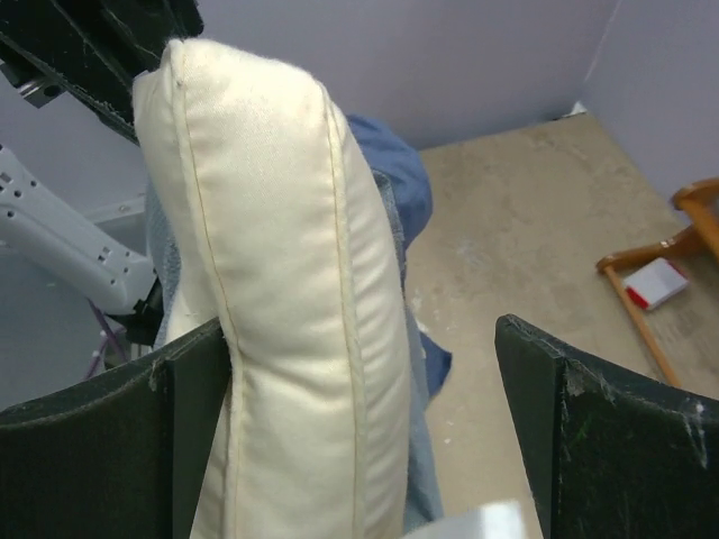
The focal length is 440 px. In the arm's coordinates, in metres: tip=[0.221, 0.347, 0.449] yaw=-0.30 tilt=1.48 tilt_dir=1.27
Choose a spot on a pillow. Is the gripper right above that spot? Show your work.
Pillow: pixel (261, 173)
Going straight down, the gripper lands at: (363, 322)
Error right in the picture ≈ -0.023 m
Error up in the picture ≈ 0.014 m
Picture right, in the arm's axes = (cos(yaw), sin(yaw)) = (cos(-0.30), sin(-0.30)) = (0.955, -0.296)
Picture up, in the arm's axes = (-sin(yaw), cos(yaw)) = (0.296, 0.955)
Move = error right × picture right + error up × picture up = -0.023 × (0.955, -0.296) + 0.014 × (0.296, 0.955) = (-0.018, 0.020) m
Goal = tip + move = (0.221, 0.347) + (-0.018, 0.020) = (0.203, 0.367) m
Length of the move = √((-0.018)² + 0.020²) = 0.027 m
Lined up (within 0.02 m)? 0.027 ≥ 0.02, so no
